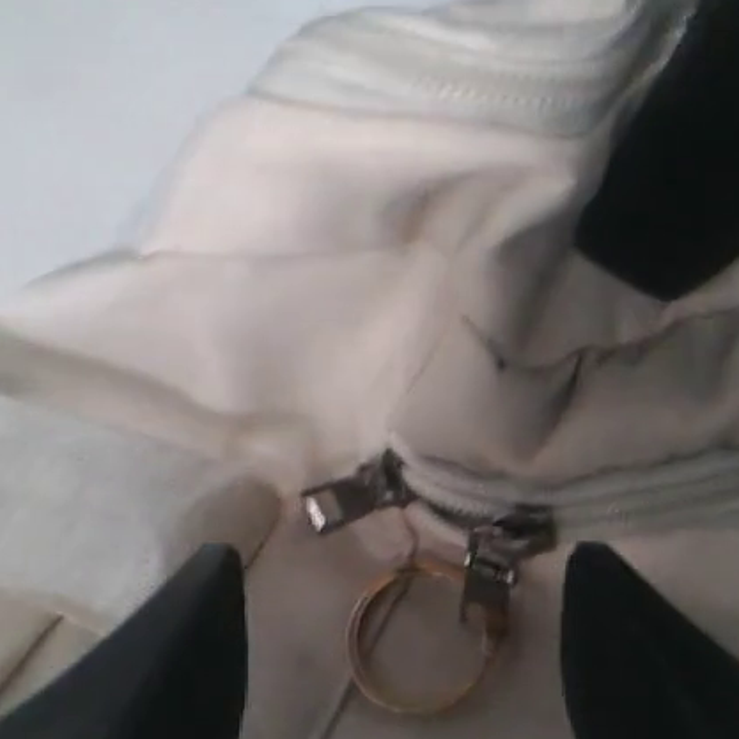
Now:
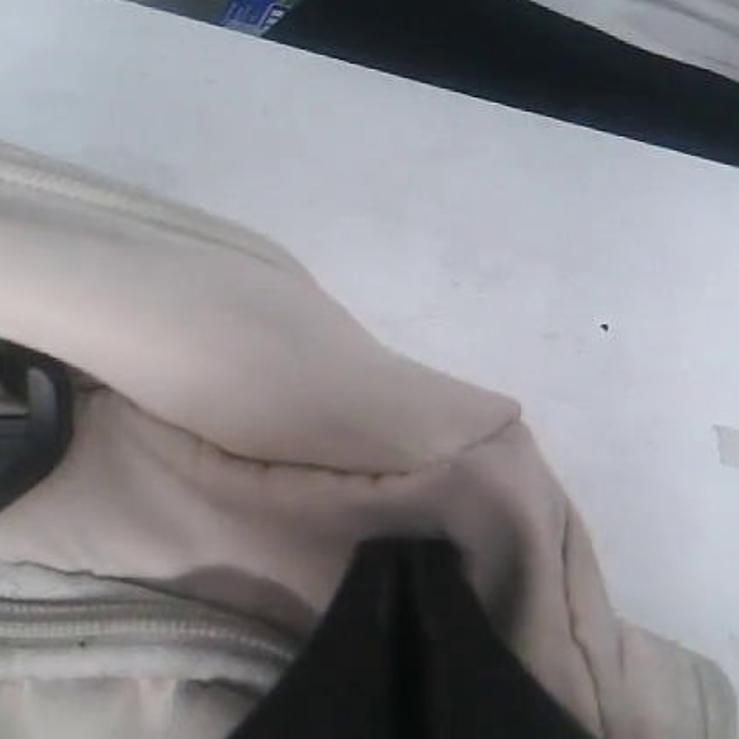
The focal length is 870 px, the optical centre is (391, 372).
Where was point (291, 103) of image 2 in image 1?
out of view
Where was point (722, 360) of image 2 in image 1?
out of view
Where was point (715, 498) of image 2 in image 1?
out of view
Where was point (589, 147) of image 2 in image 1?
out of view
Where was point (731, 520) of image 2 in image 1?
out of view
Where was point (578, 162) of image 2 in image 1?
out of view
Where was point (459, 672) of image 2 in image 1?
on the gripper
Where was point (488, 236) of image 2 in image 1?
out of view
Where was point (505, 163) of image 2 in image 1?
out of view
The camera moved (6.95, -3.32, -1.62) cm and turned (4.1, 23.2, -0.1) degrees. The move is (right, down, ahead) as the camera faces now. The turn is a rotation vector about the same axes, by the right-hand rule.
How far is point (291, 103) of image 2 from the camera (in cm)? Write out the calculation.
Same point in image 1: out of view, so can't triangulate
Estimated depth ≈ 49.9 cm
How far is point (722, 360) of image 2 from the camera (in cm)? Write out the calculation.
Same point in image 1: out of view, so can't triangulate
Estimated depth ≈ 41.4 cm
